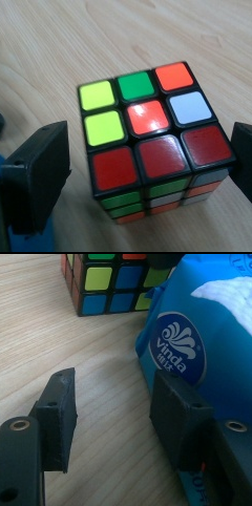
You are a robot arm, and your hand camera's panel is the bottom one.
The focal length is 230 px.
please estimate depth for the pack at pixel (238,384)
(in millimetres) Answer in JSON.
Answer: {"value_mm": 79}
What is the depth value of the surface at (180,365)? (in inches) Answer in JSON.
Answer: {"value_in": 3.5}
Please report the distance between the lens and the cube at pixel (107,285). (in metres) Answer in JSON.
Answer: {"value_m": 0.132}
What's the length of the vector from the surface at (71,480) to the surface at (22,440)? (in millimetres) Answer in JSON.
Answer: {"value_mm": 45}
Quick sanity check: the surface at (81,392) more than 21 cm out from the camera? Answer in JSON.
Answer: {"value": false}
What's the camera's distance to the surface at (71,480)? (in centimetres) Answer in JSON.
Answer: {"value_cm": 9.5}
